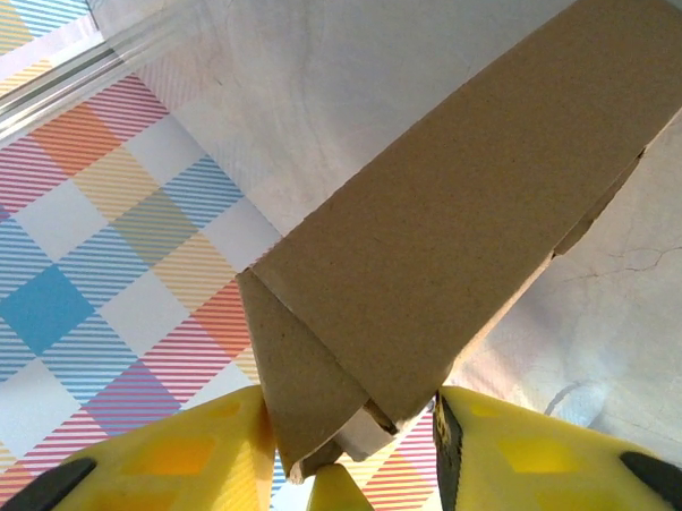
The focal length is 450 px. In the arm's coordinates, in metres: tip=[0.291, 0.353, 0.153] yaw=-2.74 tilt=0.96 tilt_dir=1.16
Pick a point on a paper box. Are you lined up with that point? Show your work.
Paper box: at (467, 194)
Where the gripper would land if it went straight down: (671, 80)
Gap right in the picture ≈ -0.013 m
Gap up in the picture ≈ 0.018 m (measured in the arm's xy plane; from this camera angle, the point appears below the landing spot)
Picture right, in the arm's axes = (cos(yaw), sin(yaw)) = (cos(-2.74), sin(-2.74)) = (-0.920, -0.391)
Picture up, in the arm's axes = (-sin(yaw), cos(yaw)) = (0.391, -0.920)
Move = gap right · picture right + gap up · picture up = -0.013 · (-0.920, -0.391) + 0.018 · (0.391, -0.920) = (0.019, -0.011) m
New position = tip + move = (0.291, 0.353) + (0.019, -0.011) = (0.310, 0.342) m
Length of the move = √(0.019² + (-0.011)²) = 0.022 m
Lined up (within 0.02 m)? 0.022 ≥ 0.02, so no
